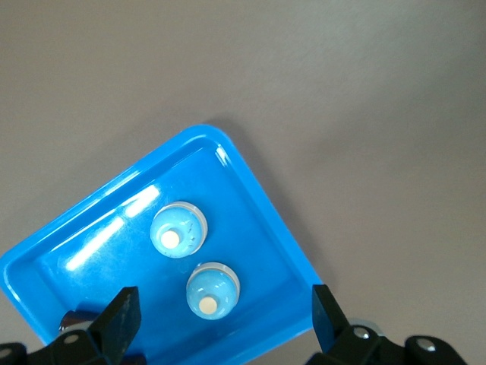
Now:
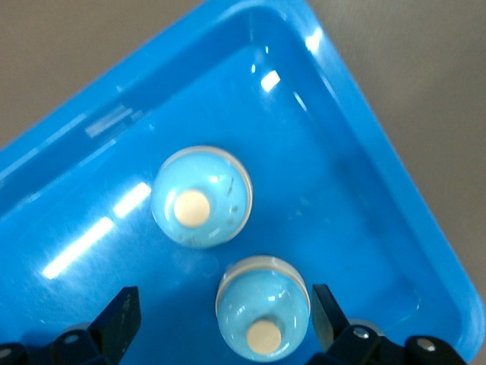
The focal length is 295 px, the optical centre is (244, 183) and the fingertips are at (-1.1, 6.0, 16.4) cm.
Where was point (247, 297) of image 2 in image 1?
[201, 285]
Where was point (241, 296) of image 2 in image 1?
[198, 284]
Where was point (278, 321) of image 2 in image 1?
[216, 297]
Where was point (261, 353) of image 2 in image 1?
[206, 314]
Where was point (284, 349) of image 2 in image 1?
[221, 313]
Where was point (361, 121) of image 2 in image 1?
[256, 195]
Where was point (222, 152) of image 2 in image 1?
[189, 206]
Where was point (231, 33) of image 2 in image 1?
[191, 147]
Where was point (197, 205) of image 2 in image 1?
[172, 237]
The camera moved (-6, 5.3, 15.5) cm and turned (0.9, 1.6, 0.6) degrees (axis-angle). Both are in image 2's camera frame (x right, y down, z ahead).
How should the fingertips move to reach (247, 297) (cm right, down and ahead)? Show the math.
Same point in image 1: (201, 285)
Lens distortion: small
Corrected for the turn = (201, 285) rotated by (-0.9, -1.6, -0.6) degrees = (193, 291)
Disparity in x = 193 − 247 = -54 px
Pixels from centre = 193 − 244 = -51 px
Depth = (focal length × move right − pixels from centre × move ahead) / disparity = (295 × (-6) − (-51) × 15.5) / (-54) = (-1770 − (-790.5)) / (-54) = -979.5 / (-54) = 18.1 cm
Right of the camera = (x − centre x) × depth / focal length = (247 − 244) × 18.1 / 295 = 0.2 cm
Down from the camera = (y − centre y) × depth / focal length = (297 − 183) × 18.1 / 295 = 7.0 cm
From the fingertips = (right, down, depth) − fingertips = (0.2, 7.0, 18.1) − (-1.1, 6.0, 16.4) = (1.3, 1.0, 1.7) cm
Is that point where the fingertips would close? no
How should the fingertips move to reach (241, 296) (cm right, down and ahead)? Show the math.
Same point in image 1: (198, 284)
Lens distortion: small
Corrected for the turn = (198, 284) rotated by (-0.9, -1.6, -0.6) degrees = (190, 290)
Disparity in x = 190 − 241 = -51 px
Pixels from centre = 190 − 244 = -54 px
Depth = (focal length × move right − pixels from centre × move ahead) / disparity = (295 × (-6) − (-54) × 15.5) / (-51) = (-1770 − (-837)) / (-51) = -933 / (-51) = 18.3 cm
Right of the camera = (x − centre x) × depth / focal length = (241 − 244) × 18.3 / 295 = -0.2 cm
Down from the camera = (y − centre y) × depth / focal length = (296 − 183) × 18.3 / 295 = 7.0 cm
From the fingertips = (right, down, depth) − fingertips = (-0.2, 7.0, 18.3) − (-1.1, 6.0, 16.4) = (0.9, 1.0, 1.9) cm
Is that point where the fingertips would close? no
